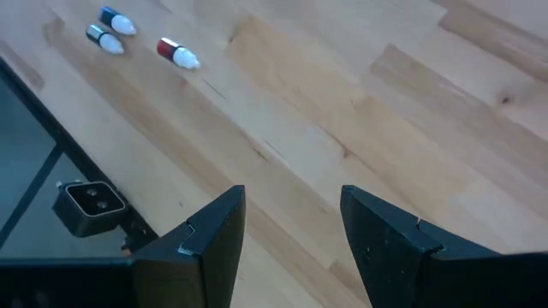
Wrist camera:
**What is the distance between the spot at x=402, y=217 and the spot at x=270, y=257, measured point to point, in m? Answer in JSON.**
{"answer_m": 0.19}

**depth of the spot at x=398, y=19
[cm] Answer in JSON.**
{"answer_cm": 23}

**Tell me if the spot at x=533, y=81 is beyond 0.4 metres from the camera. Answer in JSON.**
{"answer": false}

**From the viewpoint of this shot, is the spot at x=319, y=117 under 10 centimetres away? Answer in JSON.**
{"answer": false}

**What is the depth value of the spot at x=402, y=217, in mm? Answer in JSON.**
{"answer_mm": 77}

